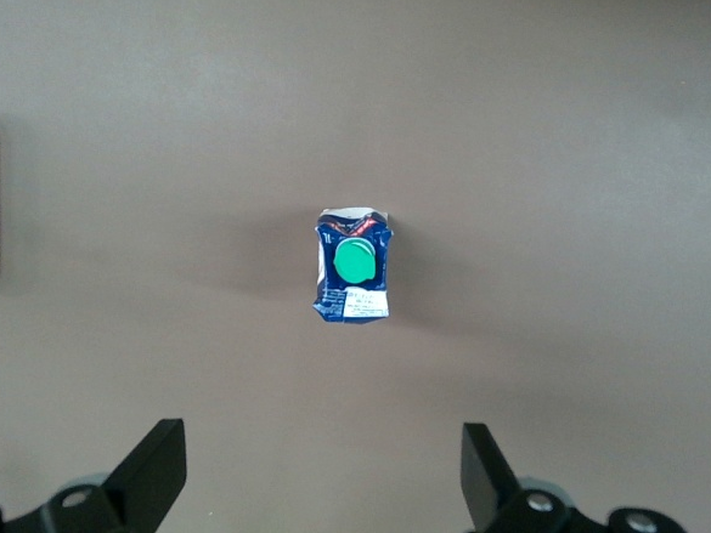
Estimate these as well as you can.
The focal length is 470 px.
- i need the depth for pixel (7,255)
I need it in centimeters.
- Roughly 57.2 cm.
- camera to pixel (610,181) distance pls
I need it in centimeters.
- Approximately 53.1 cm.
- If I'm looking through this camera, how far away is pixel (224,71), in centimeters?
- The camera is 52.6 cm from pixel (224,71).
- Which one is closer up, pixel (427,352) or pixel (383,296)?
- Pixel (383,296) is closest.
